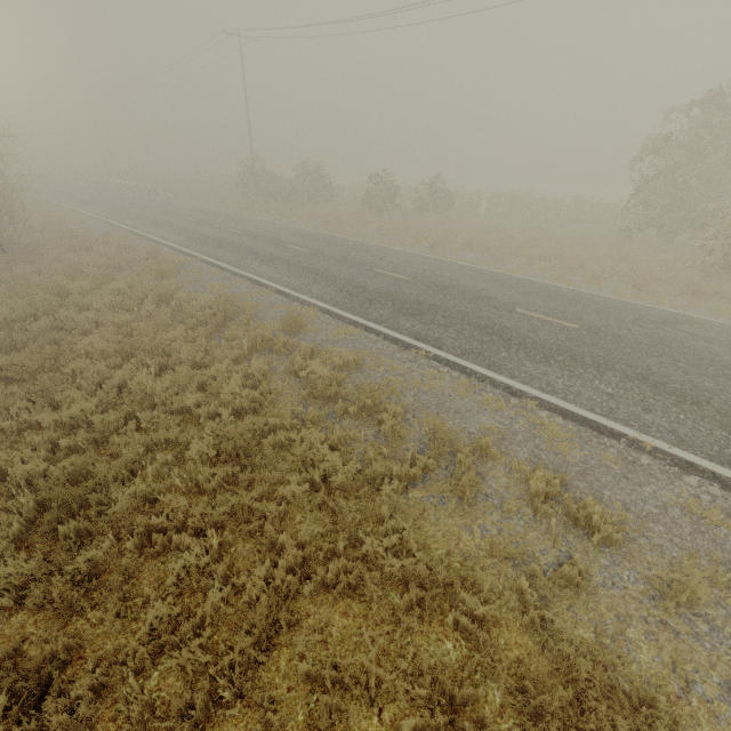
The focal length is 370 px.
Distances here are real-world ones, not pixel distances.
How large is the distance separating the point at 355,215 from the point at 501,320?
18.0 metres

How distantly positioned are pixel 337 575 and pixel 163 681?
2.02 metres

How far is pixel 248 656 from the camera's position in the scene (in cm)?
382

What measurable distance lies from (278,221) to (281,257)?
35.0 feet

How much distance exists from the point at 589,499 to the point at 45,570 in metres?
7.17

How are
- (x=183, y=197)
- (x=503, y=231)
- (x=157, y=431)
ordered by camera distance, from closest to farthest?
(x=157, y=431) < (x=503, y=231) < (x=183, y=197)

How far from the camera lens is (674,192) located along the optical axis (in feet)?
56.5

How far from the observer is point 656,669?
149 inches

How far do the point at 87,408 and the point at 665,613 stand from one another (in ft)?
30.6

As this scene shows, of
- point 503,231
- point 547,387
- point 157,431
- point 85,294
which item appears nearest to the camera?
point 157,431

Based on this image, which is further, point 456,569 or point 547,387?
point 547,387

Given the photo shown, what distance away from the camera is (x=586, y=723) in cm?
336

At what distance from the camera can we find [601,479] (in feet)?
19.1

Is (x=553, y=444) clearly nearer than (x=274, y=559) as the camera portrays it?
No

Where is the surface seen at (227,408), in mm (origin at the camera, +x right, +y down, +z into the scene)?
(-2748, 855, 7297)

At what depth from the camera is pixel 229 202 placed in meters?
31.5

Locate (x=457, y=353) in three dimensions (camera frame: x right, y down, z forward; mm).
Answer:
(2250, -294, 8945)

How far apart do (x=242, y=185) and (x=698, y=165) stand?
31.0 metres

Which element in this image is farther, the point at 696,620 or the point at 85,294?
the point at 85,294

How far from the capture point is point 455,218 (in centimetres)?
2403

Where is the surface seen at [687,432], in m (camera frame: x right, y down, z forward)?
(5.69, 1.18, 6.47)

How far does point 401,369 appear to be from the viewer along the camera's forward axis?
8602mm
